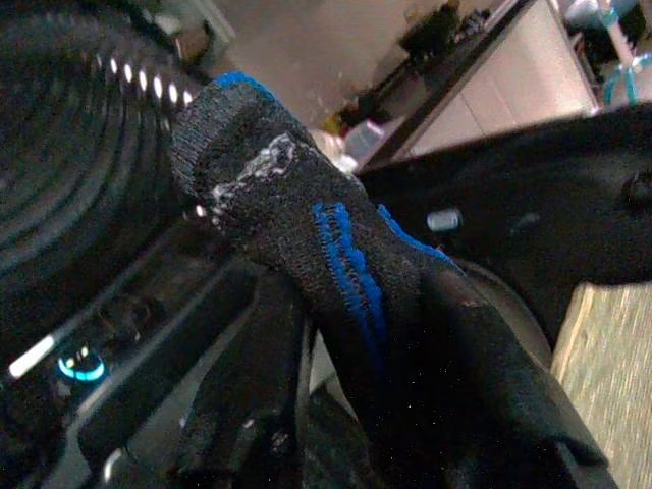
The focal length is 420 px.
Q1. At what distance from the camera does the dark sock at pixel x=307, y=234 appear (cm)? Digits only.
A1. 8.4

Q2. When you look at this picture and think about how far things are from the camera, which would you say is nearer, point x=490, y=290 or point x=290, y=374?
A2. point x=290, y=374

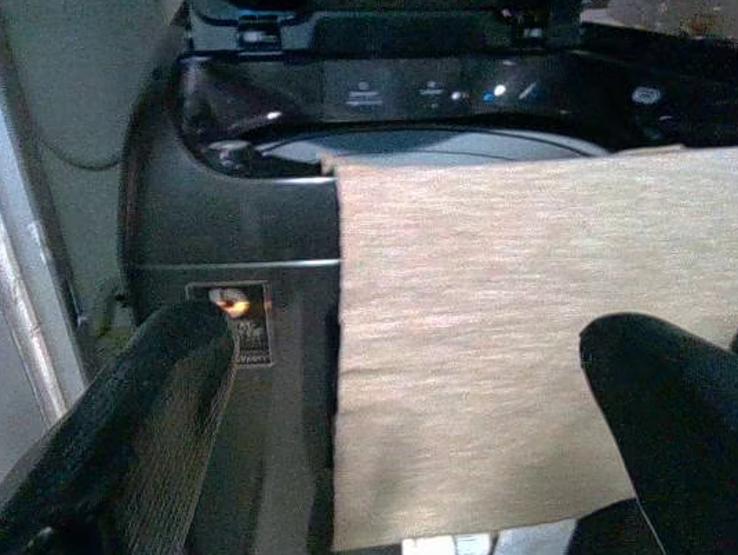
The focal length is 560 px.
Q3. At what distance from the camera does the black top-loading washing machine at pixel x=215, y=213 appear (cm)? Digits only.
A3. 30.0

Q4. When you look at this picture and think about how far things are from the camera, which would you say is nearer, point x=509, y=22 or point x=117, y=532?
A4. point x=117, y=532

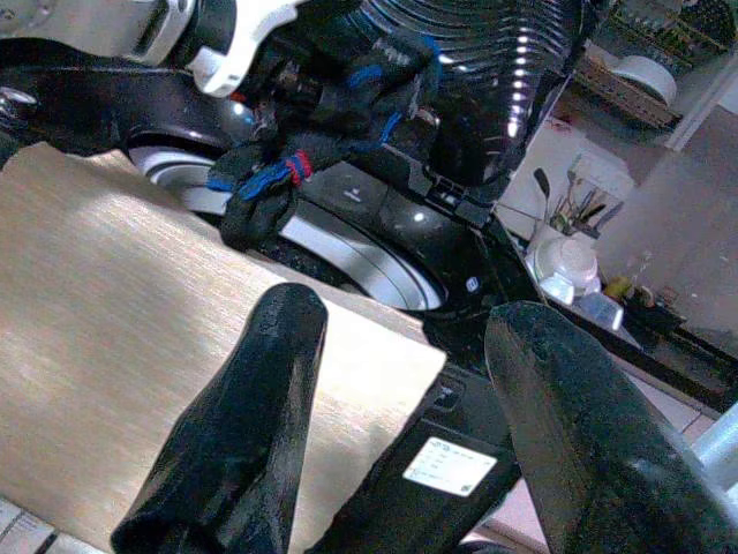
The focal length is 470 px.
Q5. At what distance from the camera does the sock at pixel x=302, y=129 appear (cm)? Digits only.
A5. 29.1

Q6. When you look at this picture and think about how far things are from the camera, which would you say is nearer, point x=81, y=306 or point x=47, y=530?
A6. point x=81, y=306

